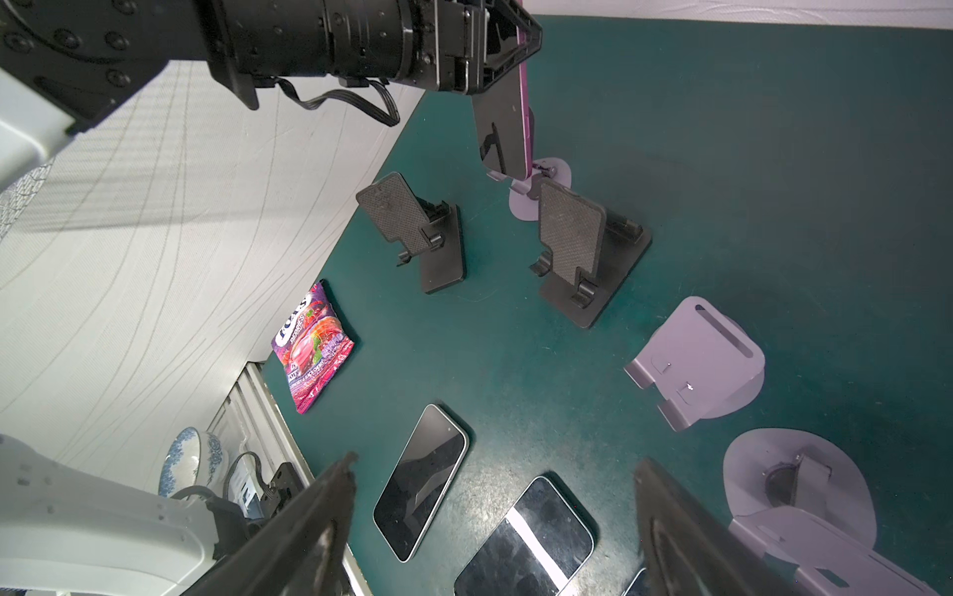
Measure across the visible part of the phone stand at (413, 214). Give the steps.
Physical size ≈ 14.7 cm
Endpoints: (388, 175), (457, 282)
Size in the image = √((457 − 388)² + (282 − 175)²) = 127 px
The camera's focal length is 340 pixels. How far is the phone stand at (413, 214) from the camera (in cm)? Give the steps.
Distance = focal length × physical size ÷ size in the image = 340 × 14.7 ÷ 127 = 39.4 cm
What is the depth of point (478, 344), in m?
0.404
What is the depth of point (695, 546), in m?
0.066
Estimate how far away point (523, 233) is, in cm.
41.8
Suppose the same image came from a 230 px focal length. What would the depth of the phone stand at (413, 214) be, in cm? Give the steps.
Distance = focal length × physical size ÷ size in the image = 230 × 14.7 ÷ 127 = 26.6 cm
